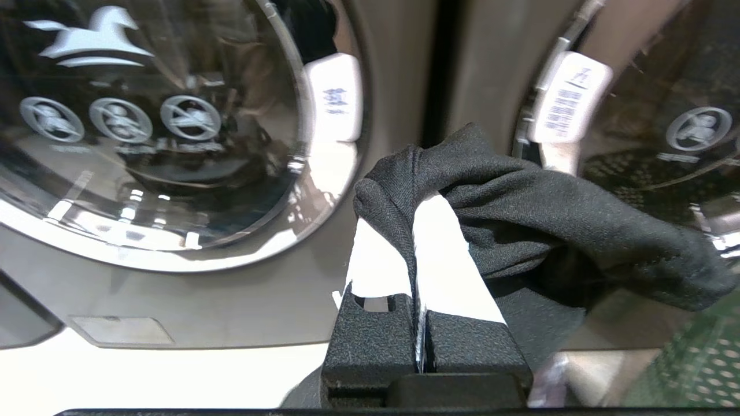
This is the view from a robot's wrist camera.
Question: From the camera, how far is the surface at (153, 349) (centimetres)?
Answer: Its depth is about 78.2 centimetres.

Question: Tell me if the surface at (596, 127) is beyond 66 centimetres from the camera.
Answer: No.

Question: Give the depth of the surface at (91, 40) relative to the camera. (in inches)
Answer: Maybe 13.9 inches.

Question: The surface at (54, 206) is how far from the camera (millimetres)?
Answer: That's 487 millimetres.

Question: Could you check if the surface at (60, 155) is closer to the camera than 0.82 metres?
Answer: Yes.

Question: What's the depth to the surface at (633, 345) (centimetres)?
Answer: Looks like 78.2 centimetres.

